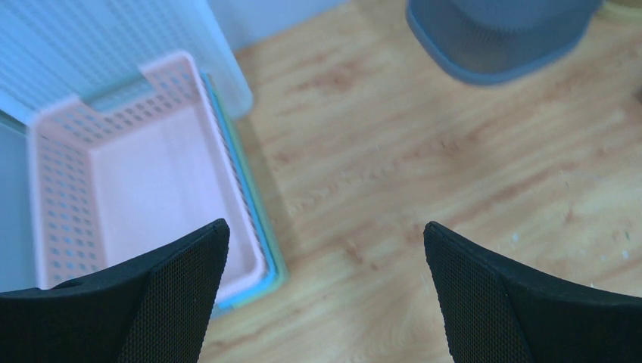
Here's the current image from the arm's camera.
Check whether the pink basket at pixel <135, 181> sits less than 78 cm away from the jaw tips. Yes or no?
Yes
